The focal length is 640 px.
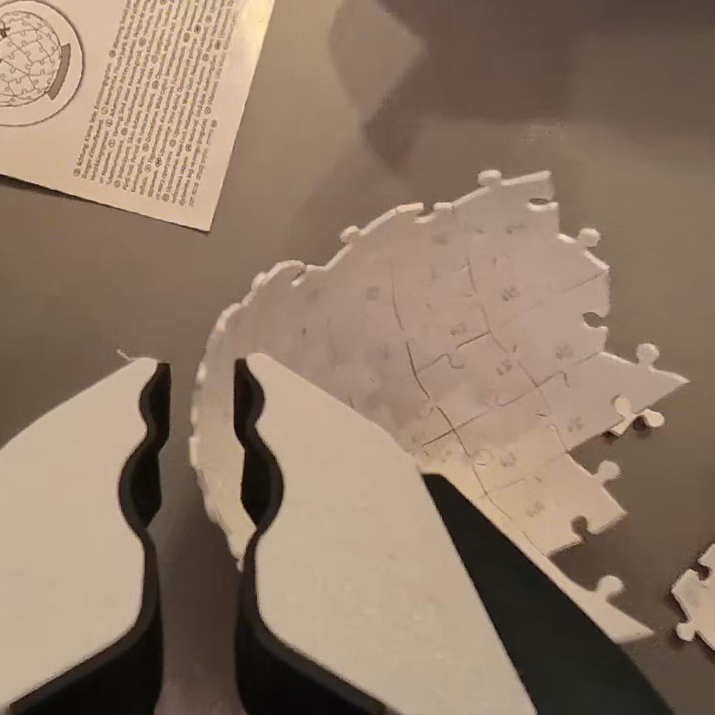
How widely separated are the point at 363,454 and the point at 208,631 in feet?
0.483

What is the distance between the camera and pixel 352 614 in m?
0.072

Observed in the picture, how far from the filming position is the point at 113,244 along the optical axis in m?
0.228

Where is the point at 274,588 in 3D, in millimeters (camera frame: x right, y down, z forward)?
(-11, 28, 73)

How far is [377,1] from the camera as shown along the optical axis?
272 mm

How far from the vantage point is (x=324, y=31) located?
265 mm

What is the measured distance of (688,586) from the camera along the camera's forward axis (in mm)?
255

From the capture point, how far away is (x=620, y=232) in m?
0.277

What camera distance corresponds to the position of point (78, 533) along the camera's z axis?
7.5 centimetres

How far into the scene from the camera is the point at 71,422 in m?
0.095

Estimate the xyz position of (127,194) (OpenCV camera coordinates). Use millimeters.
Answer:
(-89, -61, 232)

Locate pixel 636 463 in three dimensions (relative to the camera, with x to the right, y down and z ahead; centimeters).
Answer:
(9.4, 4.1, 26.1)

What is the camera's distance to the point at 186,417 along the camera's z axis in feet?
0.728
